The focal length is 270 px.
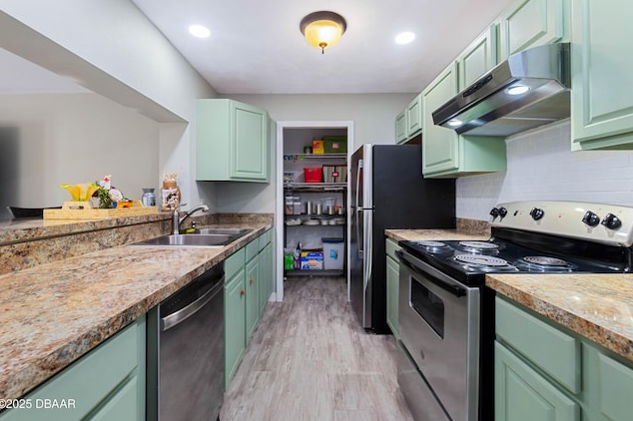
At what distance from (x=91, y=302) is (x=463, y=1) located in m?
2.40

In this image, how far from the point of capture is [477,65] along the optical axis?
1604 millimetres

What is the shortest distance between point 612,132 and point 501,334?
2.45 feet

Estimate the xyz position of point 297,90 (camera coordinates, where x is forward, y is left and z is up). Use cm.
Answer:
(309, 23, 139)

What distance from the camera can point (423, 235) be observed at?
6.48 feet

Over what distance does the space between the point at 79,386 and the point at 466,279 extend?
1.14m

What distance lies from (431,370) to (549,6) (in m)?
1.64

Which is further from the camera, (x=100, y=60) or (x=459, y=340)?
(x=100, y=60)

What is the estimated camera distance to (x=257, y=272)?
2305 millimetres

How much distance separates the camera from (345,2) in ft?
5.58

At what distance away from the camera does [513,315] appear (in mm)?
858

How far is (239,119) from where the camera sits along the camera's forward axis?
2710 mm

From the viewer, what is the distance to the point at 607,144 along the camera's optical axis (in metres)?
0.90

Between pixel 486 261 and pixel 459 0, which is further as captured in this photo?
pixel 459 0

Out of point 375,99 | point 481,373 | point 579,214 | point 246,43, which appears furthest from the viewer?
point 375,99

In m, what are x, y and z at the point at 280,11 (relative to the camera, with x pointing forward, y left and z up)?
(1.78, 0.24, 1.32)

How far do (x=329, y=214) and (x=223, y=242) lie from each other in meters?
2.54

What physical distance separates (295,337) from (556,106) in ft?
7.46

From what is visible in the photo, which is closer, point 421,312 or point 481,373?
point 481,373

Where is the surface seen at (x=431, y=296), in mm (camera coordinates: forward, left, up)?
(1294, -556, -416)

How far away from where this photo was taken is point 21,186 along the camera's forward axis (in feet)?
10.6

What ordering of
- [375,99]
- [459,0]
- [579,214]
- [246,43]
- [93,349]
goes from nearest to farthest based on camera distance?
[93,349], [579,214], [459,0], [246,43], [375,99]

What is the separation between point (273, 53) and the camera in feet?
7.52
